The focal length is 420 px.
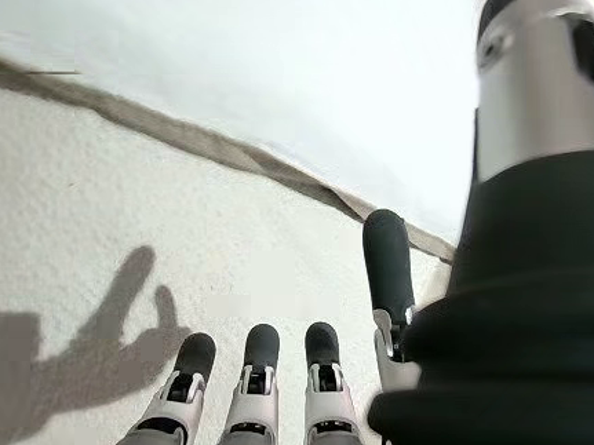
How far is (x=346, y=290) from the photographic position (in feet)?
1.18

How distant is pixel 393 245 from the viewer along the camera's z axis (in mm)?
121

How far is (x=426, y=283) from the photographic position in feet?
1.46

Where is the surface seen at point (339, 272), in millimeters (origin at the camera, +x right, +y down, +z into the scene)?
(37, 42, 361)

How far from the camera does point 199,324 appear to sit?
300mm

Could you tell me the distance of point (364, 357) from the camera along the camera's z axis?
0.35m

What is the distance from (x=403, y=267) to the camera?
4.77 inches

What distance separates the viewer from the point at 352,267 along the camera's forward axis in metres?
0.37

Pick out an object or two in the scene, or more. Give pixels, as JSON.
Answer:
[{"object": "bare beige sheet", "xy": [19, 256]}]

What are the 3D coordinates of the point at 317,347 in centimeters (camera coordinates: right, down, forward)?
(0.8, 4.6, 15.4)

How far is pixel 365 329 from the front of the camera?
35.8cm
